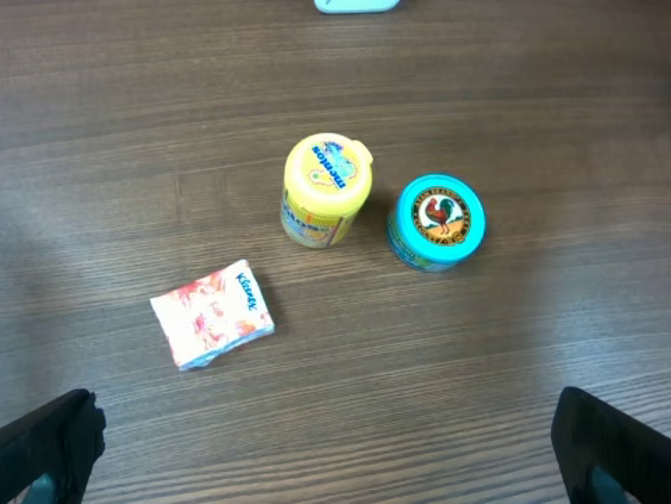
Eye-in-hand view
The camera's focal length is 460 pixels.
Q: Under 200 millimetres from the camera, the spot at pixel x=355, y=81? Reply YES or NO.
A: NO.
Q: Give me the range from the camera to the spot at pixel x=299, y=328. [mm]
A: 346
Q: Please compute the straight-line distance between the spot at pixel x=361, y=51 and the spot at pixel x=259, y=189. [mm]
A: 175
Q: Can you estimate how far the spot at pixel x=355, y=81 is from the spot at pixel x=299, y=328 in mm?
A: 233
Q: How far is the spot at pixel x=294, y=46 from me, looking through this camera in mm?
A: 422
Q: From where the camera is, is the spot at pixel x=309, y=465 the more distant one compared to the spot at pixel x=259, y=189? Reply YES or NO.
A: NO.
Q: What is the distance between the camera and the spot at pixel x=509, y=181 in mm?
A: 415
